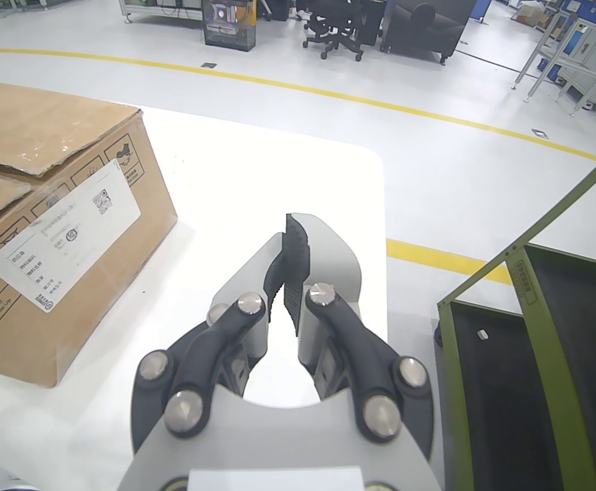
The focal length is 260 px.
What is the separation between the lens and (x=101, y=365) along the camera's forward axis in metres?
0.256

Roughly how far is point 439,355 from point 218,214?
953 millimetres

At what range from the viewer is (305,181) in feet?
1.505

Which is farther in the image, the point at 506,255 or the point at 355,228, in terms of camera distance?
the point at 506,255

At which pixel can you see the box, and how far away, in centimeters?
(30, 119), 21.7 centimeters

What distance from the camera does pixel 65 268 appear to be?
215mm

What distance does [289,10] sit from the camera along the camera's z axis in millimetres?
3386

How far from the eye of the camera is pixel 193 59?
223.0 cm

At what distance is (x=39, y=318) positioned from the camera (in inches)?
7.94

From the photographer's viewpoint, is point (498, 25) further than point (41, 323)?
Yes

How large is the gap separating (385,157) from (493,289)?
0.963 m

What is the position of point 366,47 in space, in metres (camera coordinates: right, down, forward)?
(0.793, -2.315, 2.929)

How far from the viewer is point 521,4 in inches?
181.39

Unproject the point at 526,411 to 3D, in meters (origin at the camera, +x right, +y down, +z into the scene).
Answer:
(0.665, 0.486, 0.741)

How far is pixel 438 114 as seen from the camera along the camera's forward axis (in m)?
2.120

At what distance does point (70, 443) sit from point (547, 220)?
0.874 meters

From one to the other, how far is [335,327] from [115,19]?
439.7 centimetres

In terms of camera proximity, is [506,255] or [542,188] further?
[542,188]
